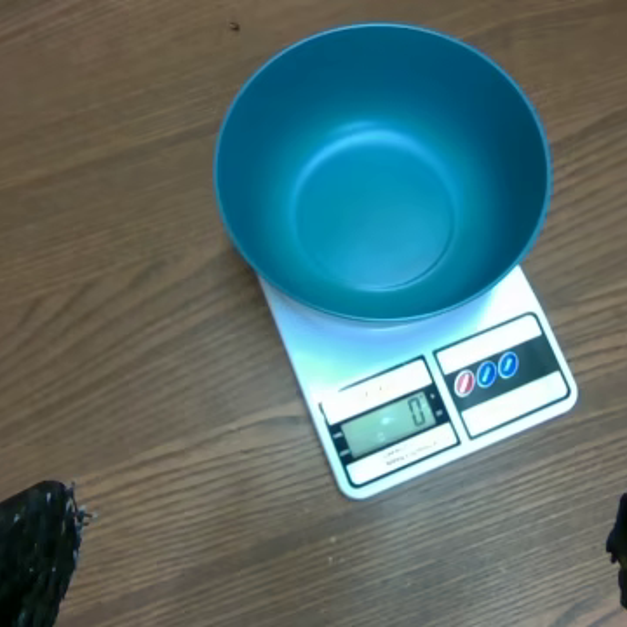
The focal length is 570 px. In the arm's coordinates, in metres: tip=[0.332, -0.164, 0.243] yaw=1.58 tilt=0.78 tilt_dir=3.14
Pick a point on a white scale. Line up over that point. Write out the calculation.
White scale: pixel (424, 389)
Going straight down, the gripper lands at: (345, 506)
Error right in the image ≈ 0.046 m
Error up in the image ≈ 0.066 m
Image right, in the arm's axes = (cos(yaw), sin(yaw)) = (cos(1.58), sin(1.58)) = (-0.009, 1.000)
Image up, in the arm's axes = (-sin(yaw), cos(yaw)) = (-1.000, -0.009)
Move = error right · image right + error up · image up = 0.046 · (-0.009, 1.000) + 0.066 · (-1.000, -0.009) = (-0.066, 0.045) m
Target = tip + move = (0.332, -0.164) + (-0.066, 0.045) = (0.266, -0.119) m
Length of the move = √((-0.066)² + 0.045²) = 0.080 m
Lined up to begin with (within 0.02 m)? 0.080 ≥ 0.02, so no
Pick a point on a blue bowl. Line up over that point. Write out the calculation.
Blue bowl: pixel (384, 171)
Going straight down, the gripper lands at: (345, 506)
Error right in the image ≈ 0.023 m
Error up in the image ≈ 0.199 m
Image right, in the arm's axes = (cos(yaw), sin(yaw)) = (cos(1.58), sin(1.58)) = (-0.009, 1.000)
Image up, in the arm's axes = (-sin(yaw), cos(yaw)) = (-1.000, -0.009)
Move = error right · image right + error up · image up = 0.023 · (-0.009, 1.000) + 0.199 · (-1.000, -0.009) = (-0.199, 0.021) m
Target = tip + move = (0.332, -0.164) + (-0.199, 0.021) = (0.133, -0.143) m
Length of the move = √((-0.199)² + 0.021²) = 0.200 m
Lined up to begin with (within 0.02 m)? 0.200 ≥ 0.02, so no
